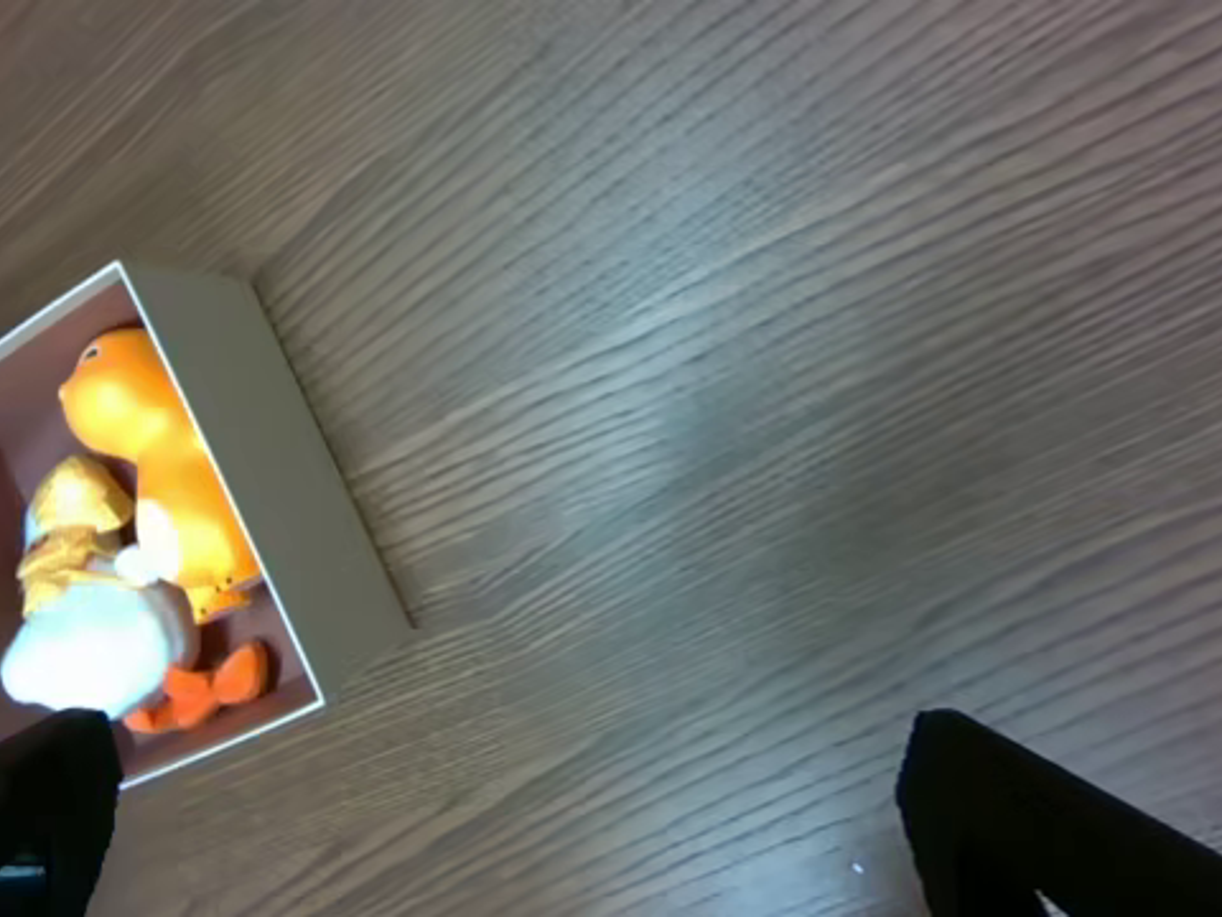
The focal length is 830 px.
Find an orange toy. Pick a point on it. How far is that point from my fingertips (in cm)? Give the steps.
Where the fingertips would meet: pixel (495, 758), depth: about 9.5 cm
Orange toy: pixel (123, 403), depth: about 36.1 cm
Ahead = object depth - fingertip depth = 36.1 - 9.5 = 26.6 cm
Right of the fingertips: about -16.3 cm
Down from the fingertips: about -5.7 cm
Distance = sqrt(ahead^2 + right^2 + down^2) = sqrt(26.6^2 + (-16.3)^2 + (-5.7)^2) = 31.7 cm
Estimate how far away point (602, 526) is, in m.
0.370
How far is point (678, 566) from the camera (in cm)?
36.2
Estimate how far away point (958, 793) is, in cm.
8.3
